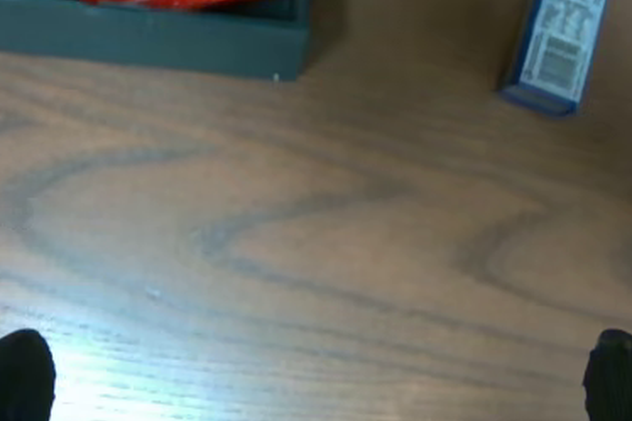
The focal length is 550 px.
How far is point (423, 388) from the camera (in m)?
0.283
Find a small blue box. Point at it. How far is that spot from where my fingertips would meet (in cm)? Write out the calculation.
Where the fingertips would meet: at (316, 376), depth ≈ 9.5 cm
Small blue box: at (546, 76), depth ≈ 28.5 cm
Ahead = object depth - fingertip depth = 28.5 - 9.5 = 19.0 cm
Right of the fingertips ≈ 12.0 cm
Down from the fingertips ≈ -8.6 cm
Straight-line distance = √(ahead² + right² + down²) = √(19.0² + 12.0² + (-8.6)²) = 24.1 cm
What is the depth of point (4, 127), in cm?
26.9
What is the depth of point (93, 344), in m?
0.264
